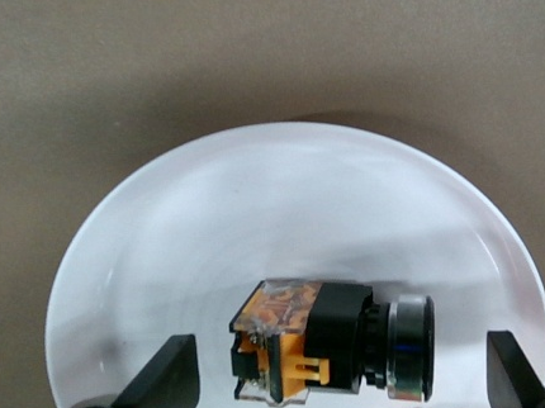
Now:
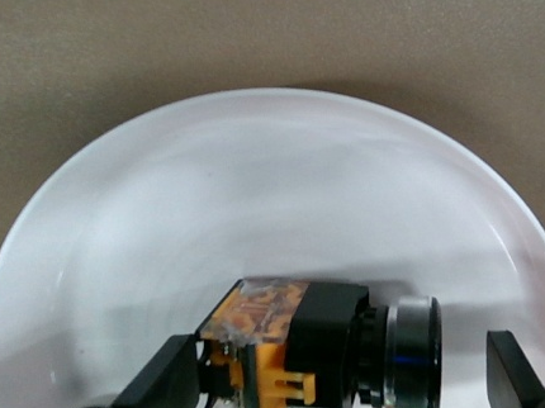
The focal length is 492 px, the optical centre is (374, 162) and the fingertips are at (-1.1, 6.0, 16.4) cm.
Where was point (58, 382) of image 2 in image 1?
[106, 370]
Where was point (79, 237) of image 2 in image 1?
[124, 245]
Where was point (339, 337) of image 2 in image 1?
[349, 329]
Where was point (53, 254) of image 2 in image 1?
[103, 259]
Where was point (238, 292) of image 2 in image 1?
[262, 291]
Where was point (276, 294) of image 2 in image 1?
[294, 293]
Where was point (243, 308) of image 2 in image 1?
[267, 305]
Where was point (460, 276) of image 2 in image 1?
[451, 278]
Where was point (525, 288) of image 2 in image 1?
[506, 287]
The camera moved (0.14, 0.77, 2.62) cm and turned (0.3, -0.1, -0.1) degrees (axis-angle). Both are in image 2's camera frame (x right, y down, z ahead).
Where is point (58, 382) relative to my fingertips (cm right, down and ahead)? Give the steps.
Match in image 1: (106, 370)
Lens distortion: small
With the camera's turn undone = (106, 370) rotated by (-0.3, 0.1, 0.1) degrees = (106, 372)
Disparity in x = 106 − 58 = 48 px
Pixels from centre = 106 − 374 = -268 px
Depth = (focal length × move right − pixels from centre × move ahead) / disparity = (492 × 0.14 − (-268) × 2.62) / 48 = (68.88 − (-702.16)) / 48 = 771.04 / 48 = 16.1 cm
Right of the camera ≈ -10.5 cm
Down from the camera ≈ 7.3 cm
Offset = (right, down, depth) − fingertips = (-10.5, 7.3, 16.1) − (-1.1, 6.0, 16.4) = (-9.4, 1.3, -0.3) cm
Between the fingers? no
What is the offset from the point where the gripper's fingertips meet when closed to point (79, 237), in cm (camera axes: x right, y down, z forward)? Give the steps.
Match in image 1: (124, 245)
Lens distortion: small
With the camera's turn undone = (124, 245) rotated by (-0.3, 0.1, 0.1) degrees = (125, 247)
Disparity in x = 125 − 79 = 46 px
Pixels from centre = 125 − 374 = -249 px
Depth = (focal length × move right − pixels from centre × move ahead) / disparity = (492 × 0.14 − (-249) × 2.62) / 46 = (68.88 − (-652.38)) / 46 = 721.26 / 46 = 15.7 cm
Right of the camera = (x − centre x) × depth / focal length = (79 − 374) × 15.7 / 492 = -9.4 cm
Down from the camera = (y − centre y) × depth / focal length = (237 − 162) × 15.7 / 492 = 2.4 cm
Offset = (right, down, depth) − fingertips = (-9.4, 2.4, 15.7) − (-1.1, 6.0, 16.4) = (-8.3, -3.6, -0.7) cm
Between the fingers? no
